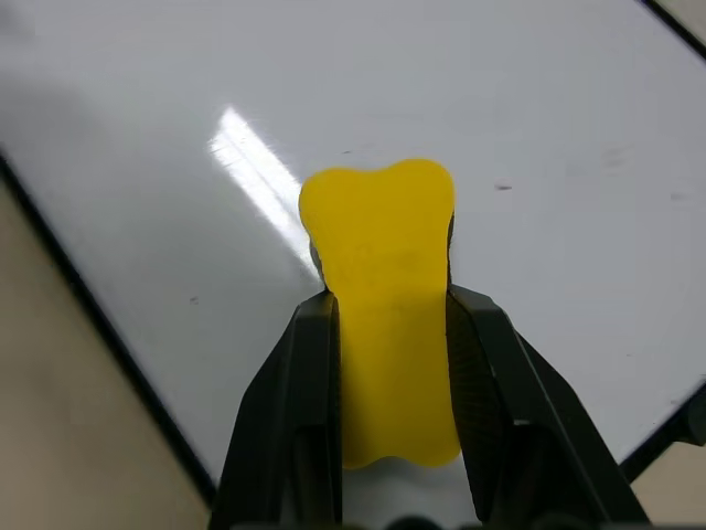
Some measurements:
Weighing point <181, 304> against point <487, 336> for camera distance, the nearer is point <487, 336>.
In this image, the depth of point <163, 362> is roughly 10.9 cm.
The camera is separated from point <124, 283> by 11.4 cm.
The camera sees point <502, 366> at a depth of 6.8 cm.
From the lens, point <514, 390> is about 6.5 cm away.
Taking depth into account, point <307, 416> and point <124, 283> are 7.6 cm apart.
